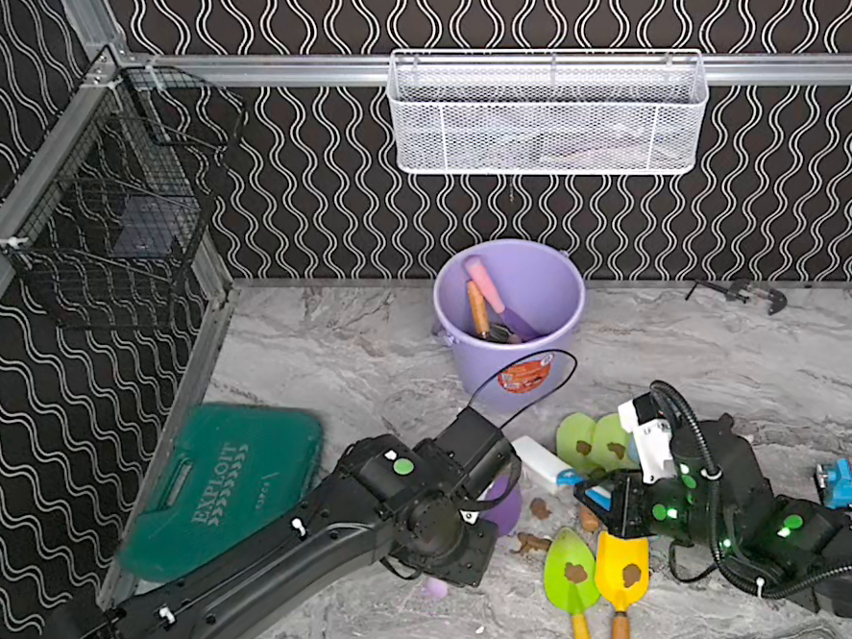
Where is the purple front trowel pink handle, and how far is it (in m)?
(519, 326), 1.128 m
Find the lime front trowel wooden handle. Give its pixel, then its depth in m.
(479, 307), 1.041 m
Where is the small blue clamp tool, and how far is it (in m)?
(851, 487), 0.944 m
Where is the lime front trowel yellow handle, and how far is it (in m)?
(570, 574), 0.909 m
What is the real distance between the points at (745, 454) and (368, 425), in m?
0.607
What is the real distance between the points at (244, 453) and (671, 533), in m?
0.582
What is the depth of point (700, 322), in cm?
118.8
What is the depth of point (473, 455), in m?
0.618
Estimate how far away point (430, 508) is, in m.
0.549
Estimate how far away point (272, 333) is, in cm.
115.8
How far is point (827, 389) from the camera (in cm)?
109.7
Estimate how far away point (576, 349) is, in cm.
115.4
